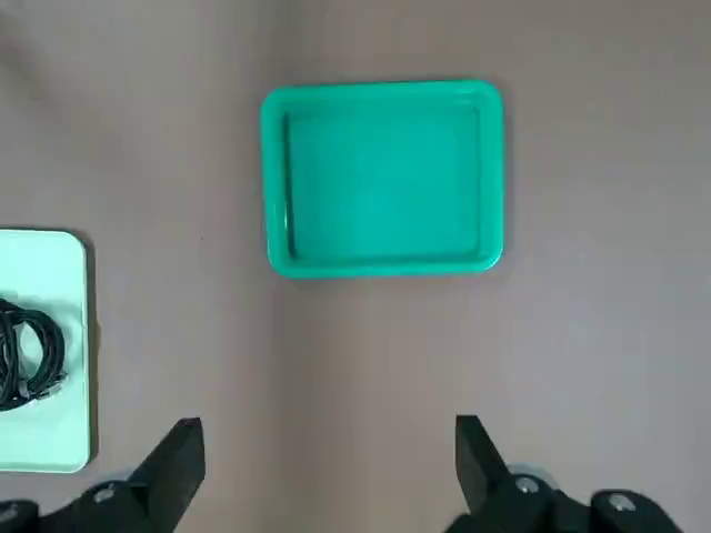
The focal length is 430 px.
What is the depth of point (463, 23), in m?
0.599
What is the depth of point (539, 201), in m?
0.619
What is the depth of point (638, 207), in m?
0.616
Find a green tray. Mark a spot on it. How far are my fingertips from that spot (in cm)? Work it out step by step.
Where the fingertips would meet: pixel (333, 419), depth ≈ 15.6 cm
Green tray: pixel (384, 177), depth ≈ 62.2 cm
Forward = object depth - fingertip depth = 62.2 - 15.6 = 46.6 cm
Right of the fingertips ≈ 4.9 cm
Down from the fingertips ≈ -18.7 cm
Total distance = √(forward² + right² + down²) = √(46.6² + 4.9² + (-18.7)²) = 50.5 cm
